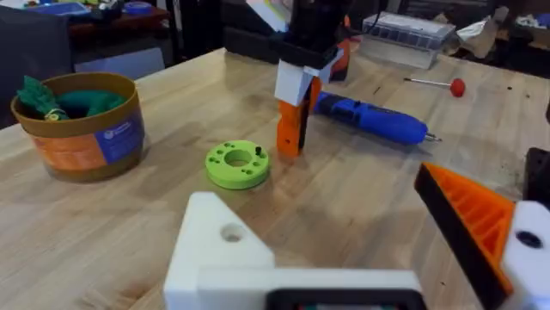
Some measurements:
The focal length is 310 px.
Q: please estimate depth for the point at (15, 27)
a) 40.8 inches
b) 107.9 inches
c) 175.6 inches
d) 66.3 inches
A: a)
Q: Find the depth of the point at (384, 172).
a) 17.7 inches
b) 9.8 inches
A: a)
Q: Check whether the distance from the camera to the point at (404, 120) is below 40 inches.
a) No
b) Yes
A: b)
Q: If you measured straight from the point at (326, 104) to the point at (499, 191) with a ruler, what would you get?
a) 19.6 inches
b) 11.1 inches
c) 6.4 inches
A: b)
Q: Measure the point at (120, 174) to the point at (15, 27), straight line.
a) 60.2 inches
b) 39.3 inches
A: b)
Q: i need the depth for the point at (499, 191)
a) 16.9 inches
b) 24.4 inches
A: a)
